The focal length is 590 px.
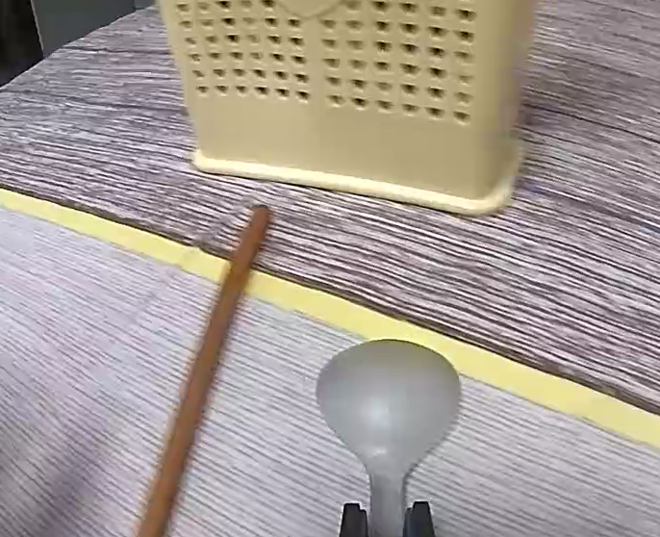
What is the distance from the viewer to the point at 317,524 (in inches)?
4.89

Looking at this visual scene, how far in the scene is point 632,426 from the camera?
0.440ft

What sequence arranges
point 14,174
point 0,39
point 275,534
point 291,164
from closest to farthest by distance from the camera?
point 275,534, point 291,164, point 14,174, point 0,39

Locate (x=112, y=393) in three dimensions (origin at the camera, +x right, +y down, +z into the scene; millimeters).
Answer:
(-63, 34, 159)

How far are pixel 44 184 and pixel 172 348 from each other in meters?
0.144

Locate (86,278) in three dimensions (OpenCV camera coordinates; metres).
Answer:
(-0.088, 0.001, 0.201)

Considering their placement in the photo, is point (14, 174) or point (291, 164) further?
point (14, 174)

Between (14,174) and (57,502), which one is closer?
(57,502)

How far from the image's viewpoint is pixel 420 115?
0.631 ft

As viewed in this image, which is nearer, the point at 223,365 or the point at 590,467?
the point at 590,467

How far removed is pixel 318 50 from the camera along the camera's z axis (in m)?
0.190

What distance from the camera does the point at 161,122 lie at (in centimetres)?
29.1

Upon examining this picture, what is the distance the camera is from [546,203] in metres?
0.209

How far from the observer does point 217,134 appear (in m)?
0.235

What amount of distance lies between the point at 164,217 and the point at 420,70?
0.110 m

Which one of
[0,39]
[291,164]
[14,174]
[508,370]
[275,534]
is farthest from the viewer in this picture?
[0,39]

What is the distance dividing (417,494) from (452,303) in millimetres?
64

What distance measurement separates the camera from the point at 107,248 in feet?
0.700

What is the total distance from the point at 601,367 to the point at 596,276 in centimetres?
3.9

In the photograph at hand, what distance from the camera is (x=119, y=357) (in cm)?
17.0

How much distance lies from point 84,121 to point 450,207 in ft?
0.712

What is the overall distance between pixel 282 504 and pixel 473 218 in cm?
12.2

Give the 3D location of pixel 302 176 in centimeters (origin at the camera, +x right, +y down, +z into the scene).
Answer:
(-1.1, -3.6, 22.8)
